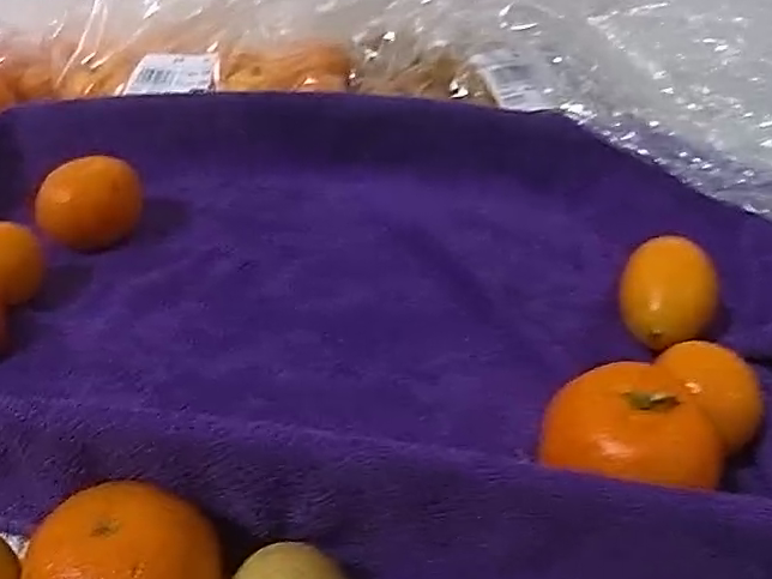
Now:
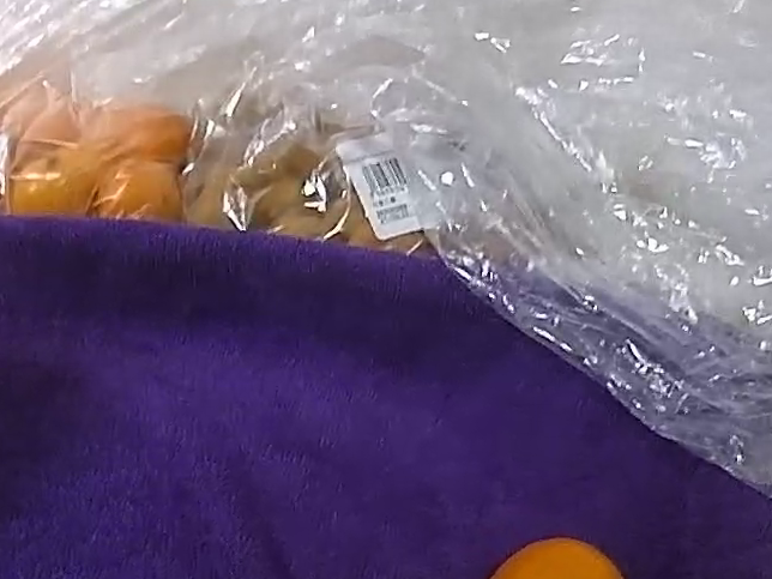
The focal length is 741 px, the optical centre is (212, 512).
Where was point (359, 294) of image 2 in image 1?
[505, 135]
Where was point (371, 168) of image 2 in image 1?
[496, 71]
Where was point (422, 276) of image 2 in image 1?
[549, 121]
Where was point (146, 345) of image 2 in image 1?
[358, 176]
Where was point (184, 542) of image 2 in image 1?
[421, 265]
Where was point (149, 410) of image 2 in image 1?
[372, 207]
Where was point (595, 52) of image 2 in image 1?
out of view
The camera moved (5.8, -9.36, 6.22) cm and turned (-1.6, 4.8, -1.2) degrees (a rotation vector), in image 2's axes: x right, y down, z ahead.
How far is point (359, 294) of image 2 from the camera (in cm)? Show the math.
Same point in image 1: (505, 135)
Lens distortion: too large to triangulate
Estimated depth ≈ 18.8 cm
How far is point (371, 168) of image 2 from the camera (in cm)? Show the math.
Same point in image 1: (496, 71)
Lens distortion: too large to triangulate
Estimated depth ≈ 21.1 cm
